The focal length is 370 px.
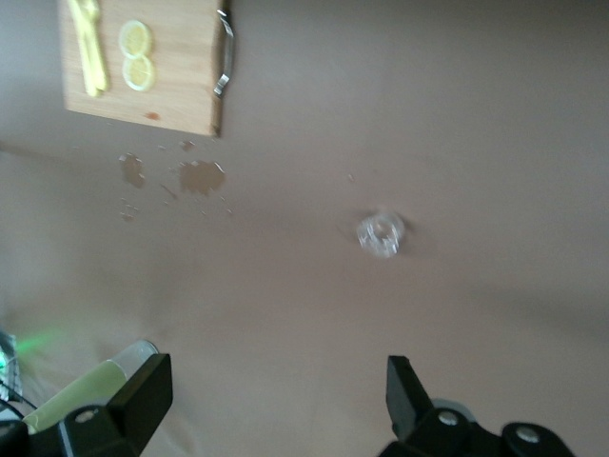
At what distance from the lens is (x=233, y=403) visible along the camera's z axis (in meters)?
0.707

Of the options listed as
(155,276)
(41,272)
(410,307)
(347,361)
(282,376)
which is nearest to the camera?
(410,307)

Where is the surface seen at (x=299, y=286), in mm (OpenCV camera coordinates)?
(-12, 88, 584)

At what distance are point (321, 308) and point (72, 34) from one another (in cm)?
62.9

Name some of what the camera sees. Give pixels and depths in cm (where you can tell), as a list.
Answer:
- wooden cutting board (171,77): 56.9 cm
- green bottle (89,389): 63.1 cm
- small clear glass (381,235)

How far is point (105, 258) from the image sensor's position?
76.0cm

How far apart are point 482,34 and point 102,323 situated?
881 mm

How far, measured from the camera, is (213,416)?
2.424 ft

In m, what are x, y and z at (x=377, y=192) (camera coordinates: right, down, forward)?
(0.095, -0.051, 0.499)

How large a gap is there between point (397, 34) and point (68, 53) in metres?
0.570

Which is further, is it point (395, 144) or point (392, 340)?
point (392, 340)

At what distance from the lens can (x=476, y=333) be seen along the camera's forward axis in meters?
0.490

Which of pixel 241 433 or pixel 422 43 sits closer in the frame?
pixel 422 43

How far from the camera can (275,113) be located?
0.532 m

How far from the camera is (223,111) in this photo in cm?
56.6

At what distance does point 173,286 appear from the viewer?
2.289 ft

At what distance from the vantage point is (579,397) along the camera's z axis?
45.6 cm

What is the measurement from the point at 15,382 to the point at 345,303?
1.058 meters
